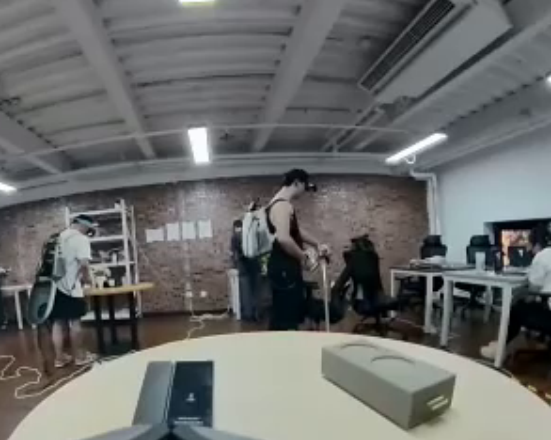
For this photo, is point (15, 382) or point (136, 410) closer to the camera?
point (136, 410)

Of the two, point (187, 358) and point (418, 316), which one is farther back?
point (418, 316)

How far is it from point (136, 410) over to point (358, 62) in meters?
3.60

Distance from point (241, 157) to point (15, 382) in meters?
4.28

